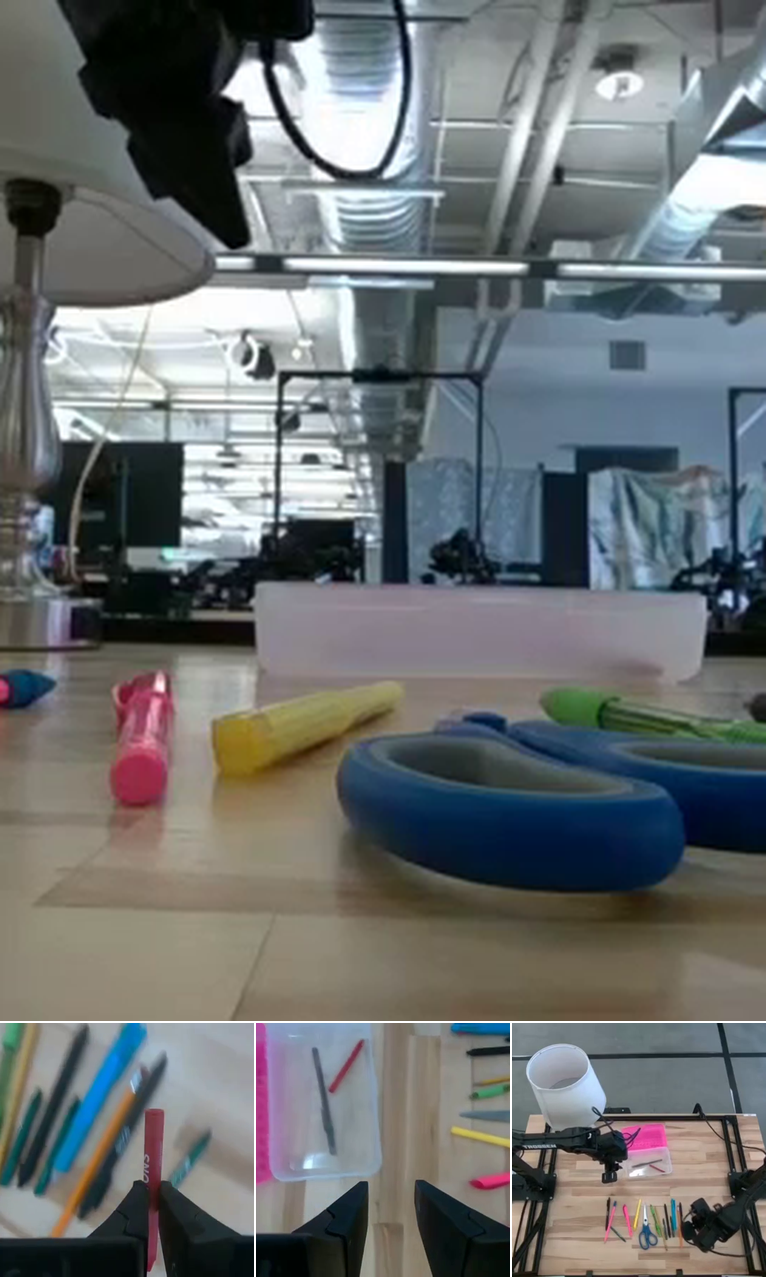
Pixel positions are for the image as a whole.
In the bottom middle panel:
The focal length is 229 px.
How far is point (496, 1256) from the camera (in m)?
0.048
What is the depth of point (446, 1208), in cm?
7.5
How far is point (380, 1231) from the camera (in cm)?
29.5
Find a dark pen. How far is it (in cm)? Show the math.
Location: (324, 1100)
Endpoints: (314, 1047), (333, 1154)
Apparent size = √((333 − 314)² + (1154 − 1047)²) = 109 px
Actual size ≈ 15.6 cm
Distance from the camera = focal length × actual size / apparent size = 229 × 15.6 / 109 = 32.8 cm
